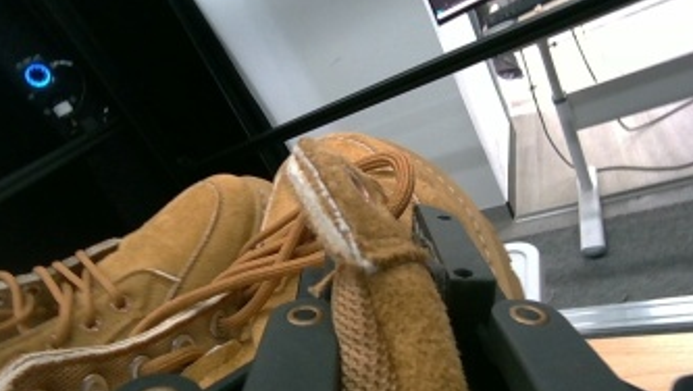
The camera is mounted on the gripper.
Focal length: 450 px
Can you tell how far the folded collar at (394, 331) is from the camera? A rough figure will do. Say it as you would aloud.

Seven centimetres

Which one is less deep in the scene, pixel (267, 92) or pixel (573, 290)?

Pixel (573, 290)

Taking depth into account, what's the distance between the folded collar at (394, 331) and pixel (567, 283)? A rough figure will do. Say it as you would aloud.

One hundred forty-five centimetres

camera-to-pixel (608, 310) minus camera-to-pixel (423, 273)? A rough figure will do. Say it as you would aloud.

One hundred eleven centimetres

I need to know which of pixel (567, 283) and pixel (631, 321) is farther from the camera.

Pixel (567, 283)

